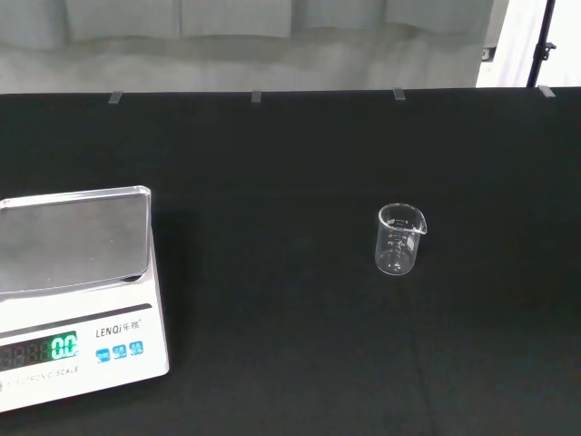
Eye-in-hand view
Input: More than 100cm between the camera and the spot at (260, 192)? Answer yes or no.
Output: No.
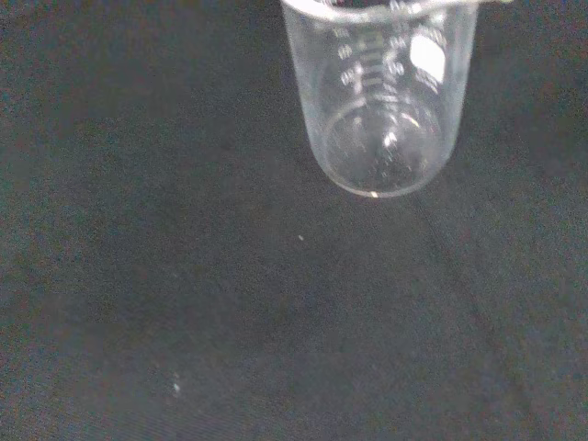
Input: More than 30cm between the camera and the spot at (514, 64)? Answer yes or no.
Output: No.
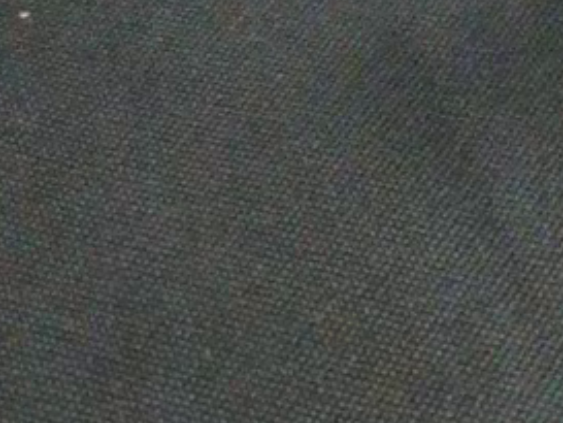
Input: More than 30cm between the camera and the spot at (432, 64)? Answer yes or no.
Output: No.
